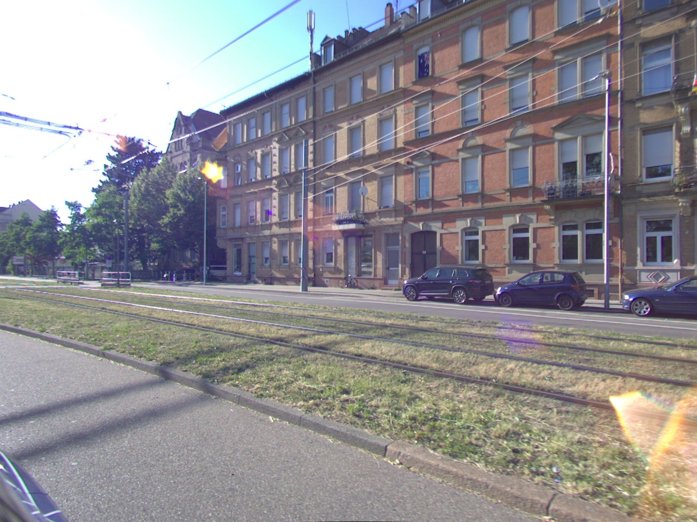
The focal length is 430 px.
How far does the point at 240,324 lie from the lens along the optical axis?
1045 centimetres

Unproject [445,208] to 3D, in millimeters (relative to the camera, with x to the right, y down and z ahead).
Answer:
(5644, -3000, 25092)

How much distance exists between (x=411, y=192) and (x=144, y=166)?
166 feet

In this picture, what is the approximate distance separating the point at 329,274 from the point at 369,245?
4124 millimetres

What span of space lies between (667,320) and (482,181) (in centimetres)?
1177

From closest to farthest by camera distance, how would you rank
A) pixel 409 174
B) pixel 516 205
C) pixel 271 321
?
pixel 271 321, pixel 516 205, pixel 409 174

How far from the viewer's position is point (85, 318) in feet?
38.8

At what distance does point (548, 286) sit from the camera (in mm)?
16782

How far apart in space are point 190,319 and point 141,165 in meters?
59.6

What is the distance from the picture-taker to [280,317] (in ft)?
39.9

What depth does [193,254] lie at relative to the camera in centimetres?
5707

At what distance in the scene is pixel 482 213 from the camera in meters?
23.4

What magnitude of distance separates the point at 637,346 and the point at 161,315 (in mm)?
11710

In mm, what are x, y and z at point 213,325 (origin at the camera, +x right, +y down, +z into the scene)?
(-3131, 1457, 10210)

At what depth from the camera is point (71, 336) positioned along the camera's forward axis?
900 cm

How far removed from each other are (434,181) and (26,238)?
82.0 metres

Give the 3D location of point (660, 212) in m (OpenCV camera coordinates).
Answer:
(13.06, -2.00, 17.82)

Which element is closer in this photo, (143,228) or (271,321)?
(271,321)

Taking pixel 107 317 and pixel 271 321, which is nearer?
pixel 271 321

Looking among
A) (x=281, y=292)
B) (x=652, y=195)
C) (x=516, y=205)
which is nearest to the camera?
(x=652, y=195)

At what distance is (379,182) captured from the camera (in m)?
28.7

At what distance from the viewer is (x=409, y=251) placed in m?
26.9

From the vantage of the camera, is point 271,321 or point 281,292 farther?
point 281,292
